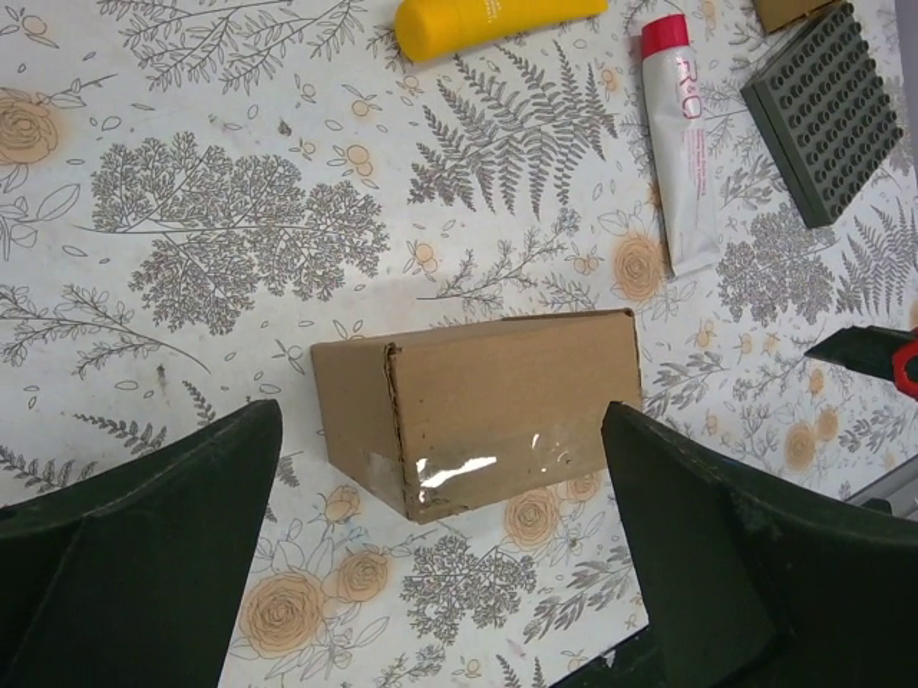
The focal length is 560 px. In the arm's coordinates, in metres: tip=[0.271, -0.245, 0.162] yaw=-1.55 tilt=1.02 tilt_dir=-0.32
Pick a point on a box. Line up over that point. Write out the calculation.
Box: at (451, 422)
Spot straight below the gripper: (374, 408)
Error right in the image ≈ 0.024 m
Error up in the image ≈ -0.004 m
Image right, in the arm's axes = (cos(yaw), sin(yaw)) = (cos(-1.55), sin(-1.55)) = (0.021, -1.000)
Image up, in the arm's axes = (-sin(yaw), cos(yaw)) = (1.000, 0.021)
Move = error right × image right + error up × image up = 0.024 × (0.021, -1.000) + (-0.004) × (1.000, 0.021) = (-0.003, -0.024) m
Goal = tip + move = (0.271, -0.245) + (-0.003, -0.024) = (0.268, -0.269) m
Distance to move = √((-0.003)² + (-0.024)²) = 0.024 m
Lined up before moving (within 0.02 m)? 0.024 ≥ 0.02, so no
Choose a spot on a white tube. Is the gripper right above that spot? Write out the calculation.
White tube: at (670, 68)
Spot straight below the gripper: (374, 408)
Error right in the image ≈ 0.211 m
Error up in the image ≈ 0.205 m
Image right, in the arm's axes = (cos(yaw), sin(yaw)) = (cos(-1.55), sin(-1.55)) = (0.021, -1.000)
Image up, in the arm's axes = (-sin(yaw), cos(yaw)) = (1.000, 0.021)
Move = error right × image right + error up × image up = 0.211 × (0.021, -1.000) + 0.205 × (1.000, 0.021) = (0.209, -0.207) m
Goal = tip + move = (0.271, -0.245) + (0.209, -0.207) = (0.480, -0.452) m
Distance to move = √(0.209² + (-0.207)²) = 0.294 m
Lined up (within 0.02 m)? 0.294 ≥ 0.02, so no
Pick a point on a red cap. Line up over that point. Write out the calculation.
Red cap: at (664, 35)
Spot straight below the gripper: (374, 408)
Error right in the image ≈ 0.207 m
Error up in the image ≈ 0.224 m
Image right, in the arm's axes = (cos(yaw), sin(yaw)) = (cos(-1.55), sin(-1.55)) = (0.021, -1.000)
Image up, in the arm's axes = (-sin(yaw), cos(yaw)) = (1.000, 0.021)
Move = error right × image right + error up × image up = 0.207 × (0.021, -1.000) + 0.224 × (1.000, 0.021) = (0.228, -0.202) m
Goal = tip + move = (0.271, -0.245) + (0.228, -0.202) = (0.499, -0.447) m
Distance to move = √(0.228² + (-0.202)²) = 0.305 m
Lined up before moving (within 0.02 m)? 0.305 ≥ 0.02, so no
